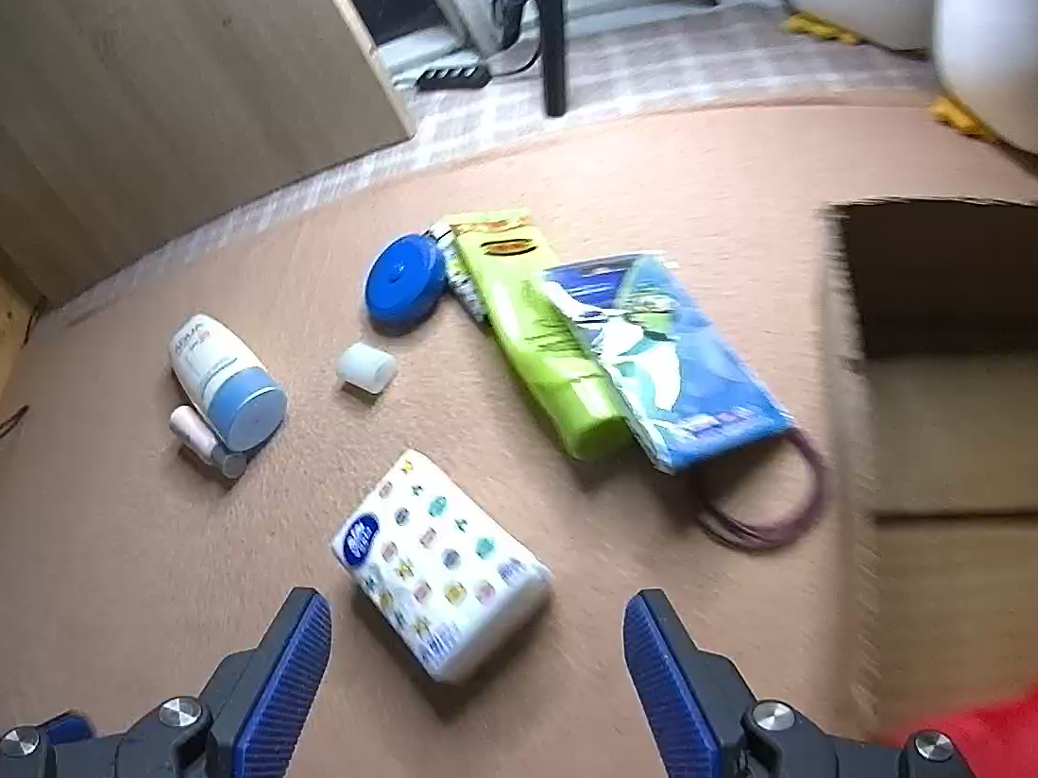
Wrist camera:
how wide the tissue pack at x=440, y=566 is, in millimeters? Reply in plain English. The width across the tissue pack at x=440, y=566 works out to 53 mm.
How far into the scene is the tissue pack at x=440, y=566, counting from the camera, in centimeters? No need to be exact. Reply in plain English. The camera is separated from the tissue pack at x=440, y=566 by 19 cm.
